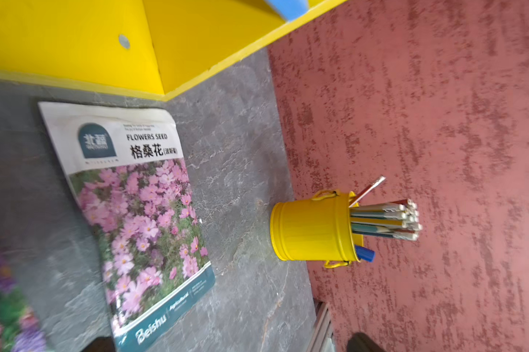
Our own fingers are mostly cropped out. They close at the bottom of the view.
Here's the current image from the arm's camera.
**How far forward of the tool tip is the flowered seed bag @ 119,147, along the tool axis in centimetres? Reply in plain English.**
Moving straight along its axis, the tool tip reaches the level of the flowered seed bag @ 119,147 after 12.4 centimetres.

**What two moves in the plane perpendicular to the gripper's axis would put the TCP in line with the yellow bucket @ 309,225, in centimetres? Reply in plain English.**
To center the yellow bucket @ 309,225 on the tool axis, the gripper moves 11.3 centimetres right and 9.0 centimetres down.

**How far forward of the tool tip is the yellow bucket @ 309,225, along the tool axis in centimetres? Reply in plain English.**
Moving straight along its axis, the tool tip reaches the level of the yellow bucket @ 309,225 after 23.8 centimetres.

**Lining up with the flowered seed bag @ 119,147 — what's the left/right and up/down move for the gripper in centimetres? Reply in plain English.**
Lining up the fingers on the flowered seed bag @ 119,147 means moving them 8.4 centimetres left and 4.1 centimetres up.

